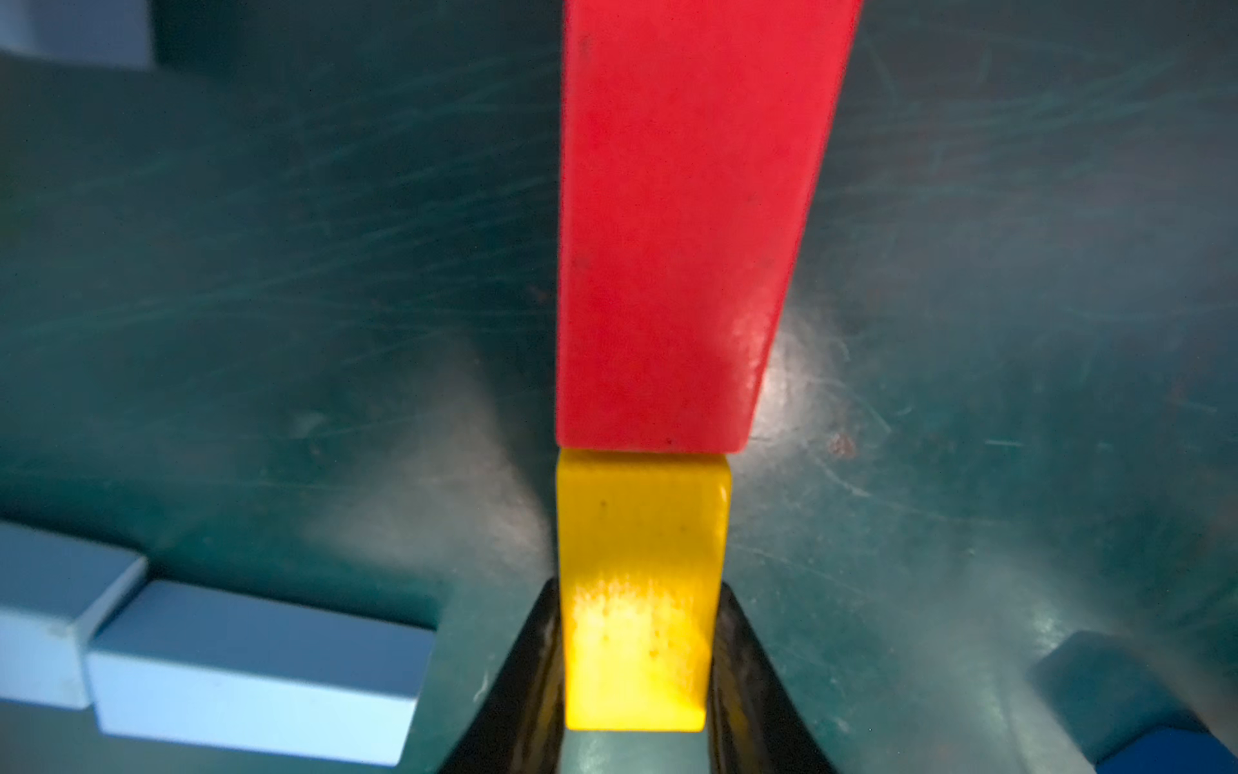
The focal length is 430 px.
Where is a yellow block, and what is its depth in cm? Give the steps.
Position in the image: (639, 524)
Opposite edges: (560, 590), (718, 596)
Apparent span = √((718 - 560)² + (596 - 590)²) = 158 px
Real span ≈ 2.8 cm
Depth = focal length × real span / apparent span = 430 × 2.8 / 158 = 7.6 cm
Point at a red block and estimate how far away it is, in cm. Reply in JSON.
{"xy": [683, 234], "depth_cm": 5.5}
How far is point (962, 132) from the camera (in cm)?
6.5
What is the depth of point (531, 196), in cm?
6.5
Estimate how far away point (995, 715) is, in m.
0.14
